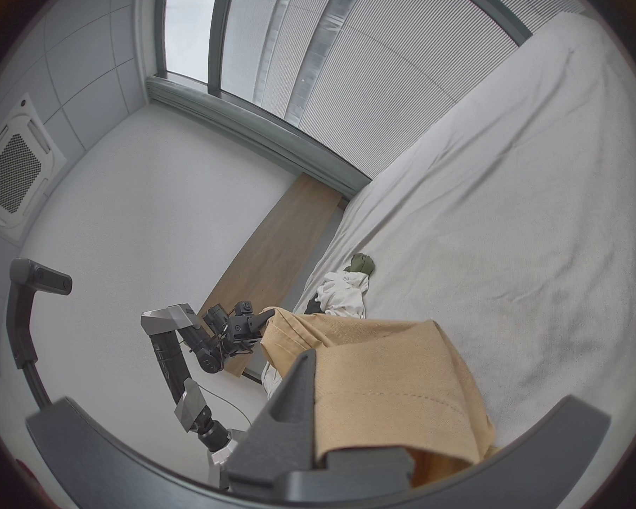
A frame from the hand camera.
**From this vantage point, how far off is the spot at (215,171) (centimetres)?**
125.7 centimetres

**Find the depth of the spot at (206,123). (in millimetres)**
1313 millimetres

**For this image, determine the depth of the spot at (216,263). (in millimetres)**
1075 millimetres

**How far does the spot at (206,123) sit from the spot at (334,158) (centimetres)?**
127.3 centimetres

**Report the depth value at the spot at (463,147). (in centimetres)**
39.6 centimetres

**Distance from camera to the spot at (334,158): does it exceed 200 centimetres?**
No

